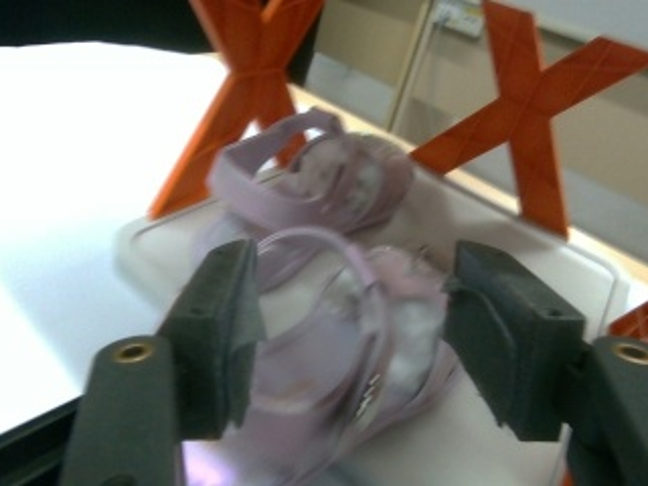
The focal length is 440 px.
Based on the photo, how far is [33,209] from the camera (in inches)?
9.81

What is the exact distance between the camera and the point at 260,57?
0.248 metres

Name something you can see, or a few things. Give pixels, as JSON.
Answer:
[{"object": "purple sandals", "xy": [331, 304]}]

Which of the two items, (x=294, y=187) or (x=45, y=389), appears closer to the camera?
(x=45, y=389)

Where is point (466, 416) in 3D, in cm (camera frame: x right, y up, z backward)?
(6.3, -7.7, -19.5)

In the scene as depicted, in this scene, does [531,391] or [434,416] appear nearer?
[531,391]

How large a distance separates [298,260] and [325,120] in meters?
0.077

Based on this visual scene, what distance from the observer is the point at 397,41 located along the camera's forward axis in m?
1.590

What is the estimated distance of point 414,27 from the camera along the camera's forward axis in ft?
5.031

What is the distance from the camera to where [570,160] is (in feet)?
4.786

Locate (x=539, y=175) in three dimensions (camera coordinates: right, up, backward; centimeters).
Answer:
(16.2, 5.1, -33.4)

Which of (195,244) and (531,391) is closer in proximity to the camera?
(531,391)

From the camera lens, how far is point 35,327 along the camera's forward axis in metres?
0.191

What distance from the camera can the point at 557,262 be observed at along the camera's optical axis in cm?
31.5

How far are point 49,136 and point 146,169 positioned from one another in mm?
77

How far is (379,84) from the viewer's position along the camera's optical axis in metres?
1.720

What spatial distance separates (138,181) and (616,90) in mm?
1469

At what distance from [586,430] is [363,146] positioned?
0.219 m
